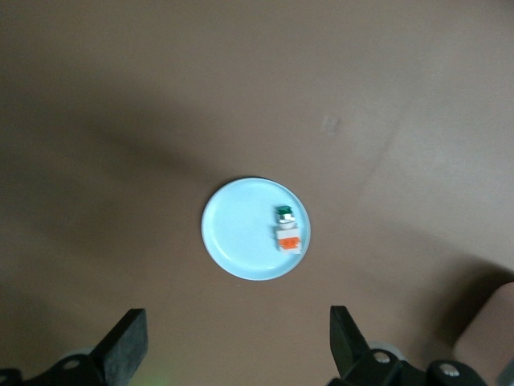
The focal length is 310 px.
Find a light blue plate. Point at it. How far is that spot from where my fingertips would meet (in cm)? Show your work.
Where the fingertips would meet: pixel (240, 314), depth ≈ 16.4 cm
Light blue plate: pixel (238, 220), depth ≈ 54.6 cm
Forward = object depth - fingertip depth = 54.6 - 16.4 = 38.2 cm
Right of the fingertips ≈ -2.8 cm
Down from the fingertips ≈ -2.0 cm
Straight-line distance = √(forward² + right² + down²) = √(38.2² + (-2.8)² + (-2.0)²) = 38.4 cm
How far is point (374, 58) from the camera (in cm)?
46.8
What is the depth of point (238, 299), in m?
0.58
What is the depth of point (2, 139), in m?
0.55
